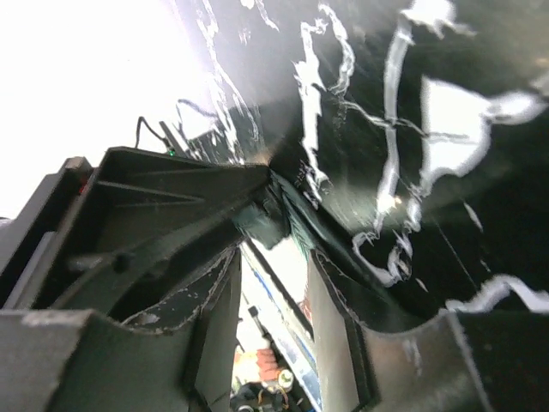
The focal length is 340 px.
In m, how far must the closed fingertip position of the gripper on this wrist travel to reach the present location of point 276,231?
0.031

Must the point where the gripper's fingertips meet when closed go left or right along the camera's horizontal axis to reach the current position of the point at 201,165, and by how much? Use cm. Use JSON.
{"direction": "left", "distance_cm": 3.7}

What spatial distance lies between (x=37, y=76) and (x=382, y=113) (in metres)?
0.756

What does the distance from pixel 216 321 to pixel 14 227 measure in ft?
0.346

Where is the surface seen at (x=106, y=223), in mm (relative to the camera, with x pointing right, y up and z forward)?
(-79, -6, 153)

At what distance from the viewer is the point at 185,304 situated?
8.4 cm

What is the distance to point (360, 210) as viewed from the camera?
10.8 cm

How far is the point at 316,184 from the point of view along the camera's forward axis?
0.130 meters

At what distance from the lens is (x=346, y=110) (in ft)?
0.286

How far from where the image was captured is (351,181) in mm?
104

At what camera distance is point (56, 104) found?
0.669m

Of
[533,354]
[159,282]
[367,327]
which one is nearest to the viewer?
[533,354]

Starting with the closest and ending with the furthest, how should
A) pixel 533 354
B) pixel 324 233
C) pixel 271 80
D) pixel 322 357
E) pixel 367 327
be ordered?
pixel 533 354 → pixel 367 327 → pixel 322 357 → pixel 271 80 → pixel 324 233

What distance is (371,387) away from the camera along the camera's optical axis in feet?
0.190

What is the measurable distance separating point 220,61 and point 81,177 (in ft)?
0.285

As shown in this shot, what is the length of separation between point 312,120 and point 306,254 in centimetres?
10.1

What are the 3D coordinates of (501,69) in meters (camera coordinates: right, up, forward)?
(0.032, 0.020, 0.048)

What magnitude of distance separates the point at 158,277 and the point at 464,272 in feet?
0.460

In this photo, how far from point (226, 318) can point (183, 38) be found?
6.74 inches

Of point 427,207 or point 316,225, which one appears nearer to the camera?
point 427,207

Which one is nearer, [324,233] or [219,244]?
[324,233]

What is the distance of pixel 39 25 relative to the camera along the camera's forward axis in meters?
0.571

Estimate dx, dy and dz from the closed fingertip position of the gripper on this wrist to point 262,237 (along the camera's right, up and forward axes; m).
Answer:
(-0.006, 0.005, 0.031)

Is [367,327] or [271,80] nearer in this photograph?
[367,327]

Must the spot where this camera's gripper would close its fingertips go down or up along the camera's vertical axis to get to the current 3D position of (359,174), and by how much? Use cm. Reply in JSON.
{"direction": "up", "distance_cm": 2.9}

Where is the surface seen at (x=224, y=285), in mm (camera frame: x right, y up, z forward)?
(-16, -22, 99)

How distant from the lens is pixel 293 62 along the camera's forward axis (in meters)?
0.099
